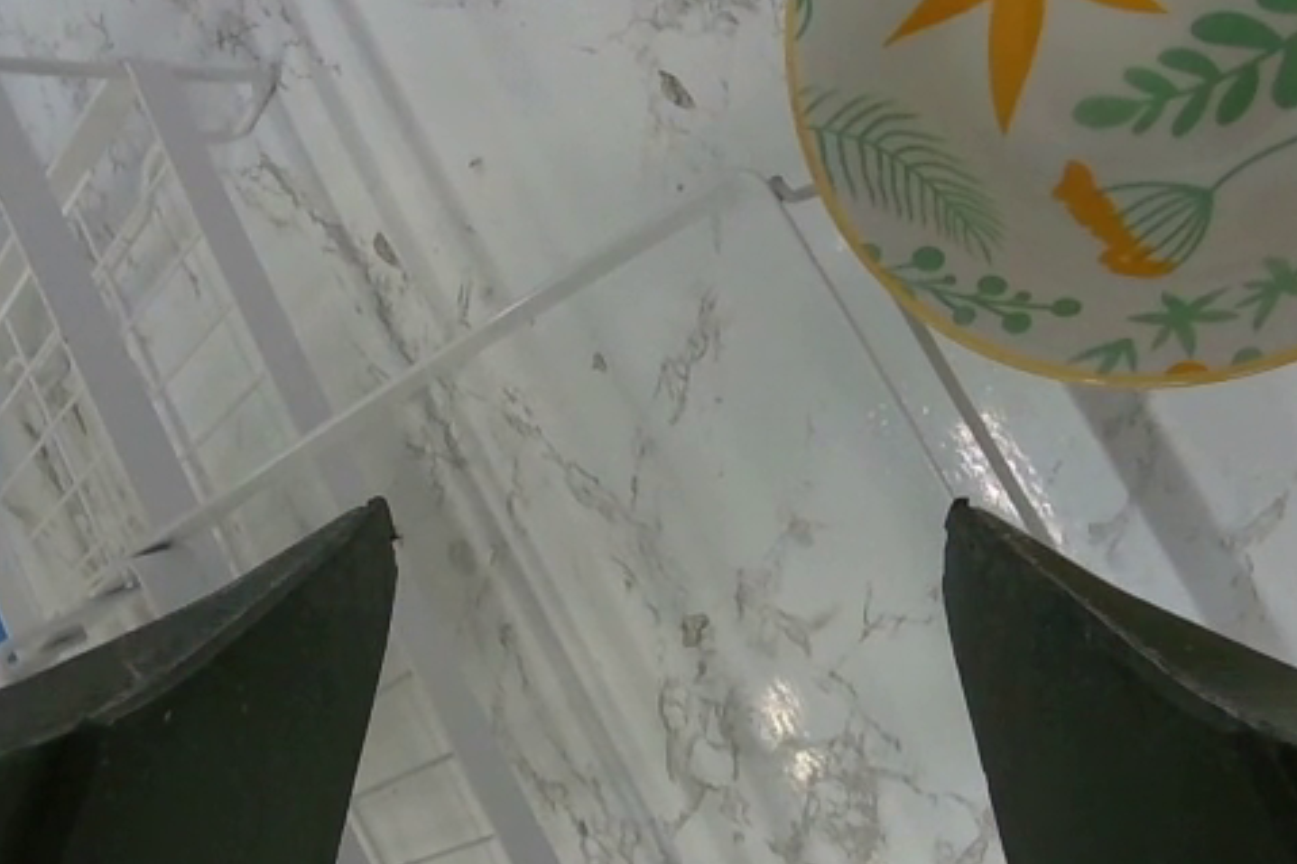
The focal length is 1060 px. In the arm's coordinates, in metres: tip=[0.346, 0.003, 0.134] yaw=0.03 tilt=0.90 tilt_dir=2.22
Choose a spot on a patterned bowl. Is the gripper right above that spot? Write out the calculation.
Patterned bowl: pixel (1168, 17)
Going straight down, the gripper lands at: (977, 397)
Offset right in the image ≈ 0.039 m
Offset up in the image ≈ 0.080 m
Image right, in the arm's axes = (cos(yaw), sin(yaw)) = (cos(0.03), sin(0.03)) = (1.000, 0.030)
Image up, in the arm's axes = (-sin(yaw), cos(yaw)) = (-0.030, 1.000)
Move = offset right × image right + offset up × image up = 0.039 × (1.000, 0.030) + 0.080 × (-0.030, 1.000) = (0.037, 0.081) m
Target = tip + move = (0.346, 0.003) + (0.037, 0.081) = (0.383, 0.084) m
Length of the move = √(0.037² + 0.081²) = 0.089 m
Lined up (within 0.02 m)? 0.089 ≥ 0.02, so no
